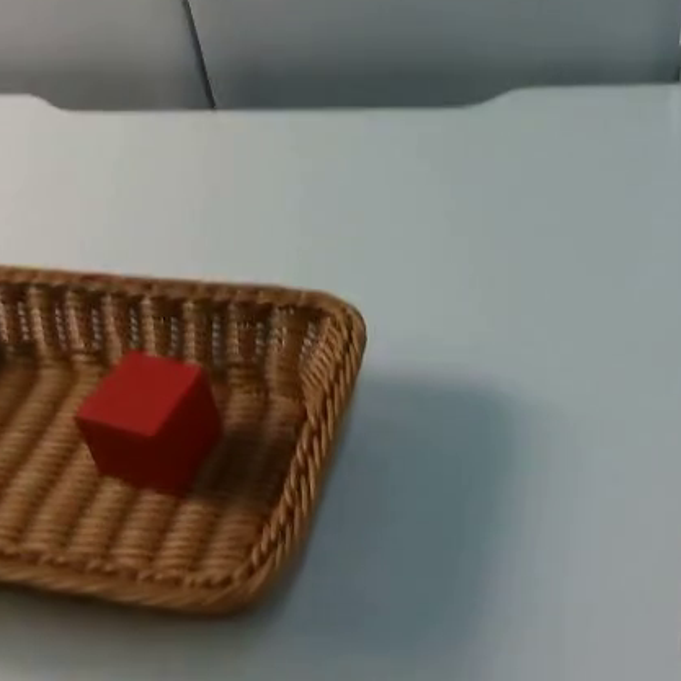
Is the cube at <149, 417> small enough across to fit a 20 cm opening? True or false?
true
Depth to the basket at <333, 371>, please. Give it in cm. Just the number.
50.1
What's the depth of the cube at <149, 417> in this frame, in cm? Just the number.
50.4
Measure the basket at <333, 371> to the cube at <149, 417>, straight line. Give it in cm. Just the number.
9.6
